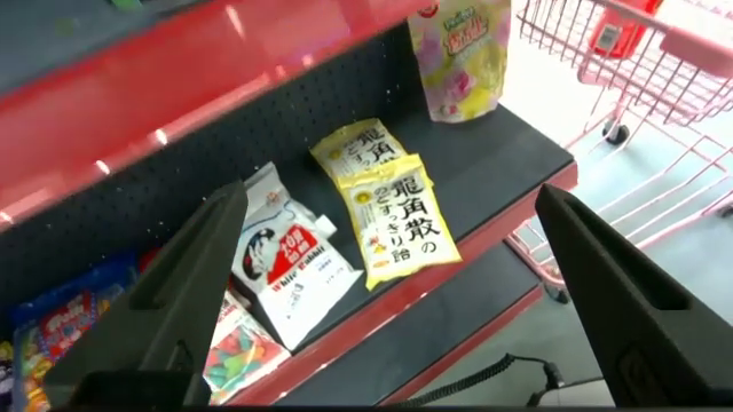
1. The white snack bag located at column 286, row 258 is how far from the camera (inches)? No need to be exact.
21 inches
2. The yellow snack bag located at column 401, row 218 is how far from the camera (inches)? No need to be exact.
22 inches
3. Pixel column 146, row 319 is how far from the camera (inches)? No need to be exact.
3 inches
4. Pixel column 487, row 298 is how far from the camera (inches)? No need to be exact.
35 inches
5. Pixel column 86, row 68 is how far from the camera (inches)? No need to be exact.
6 inches
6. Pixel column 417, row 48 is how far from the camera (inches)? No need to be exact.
23 inches
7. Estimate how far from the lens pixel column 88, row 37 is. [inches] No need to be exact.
6 inches
